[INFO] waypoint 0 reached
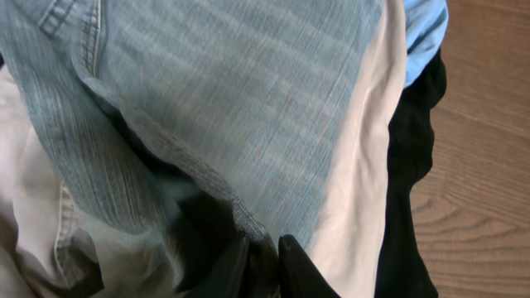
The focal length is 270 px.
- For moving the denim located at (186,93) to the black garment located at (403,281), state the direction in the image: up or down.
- Down
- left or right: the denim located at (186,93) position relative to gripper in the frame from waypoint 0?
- Left
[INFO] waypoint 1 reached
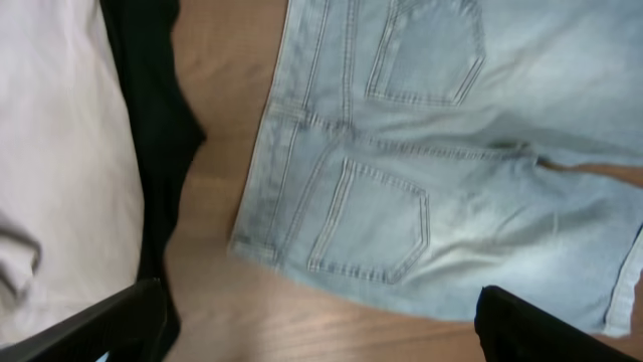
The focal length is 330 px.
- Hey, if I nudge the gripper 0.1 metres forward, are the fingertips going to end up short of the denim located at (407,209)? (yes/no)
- Yes
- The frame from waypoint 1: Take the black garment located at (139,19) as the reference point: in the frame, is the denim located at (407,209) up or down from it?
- Down
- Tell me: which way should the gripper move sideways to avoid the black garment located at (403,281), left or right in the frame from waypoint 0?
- Left
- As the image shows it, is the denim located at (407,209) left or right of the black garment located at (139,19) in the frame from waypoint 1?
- Right
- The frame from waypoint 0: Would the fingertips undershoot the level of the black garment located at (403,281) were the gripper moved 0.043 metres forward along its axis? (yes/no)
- Yes
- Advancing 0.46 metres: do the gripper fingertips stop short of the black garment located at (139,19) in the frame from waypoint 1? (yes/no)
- No
